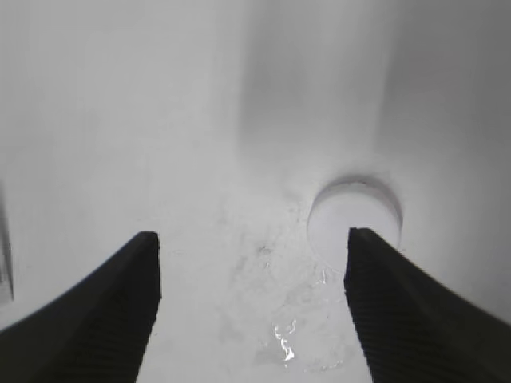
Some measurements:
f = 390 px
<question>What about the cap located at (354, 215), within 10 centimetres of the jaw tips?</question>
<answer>Yes</answer>
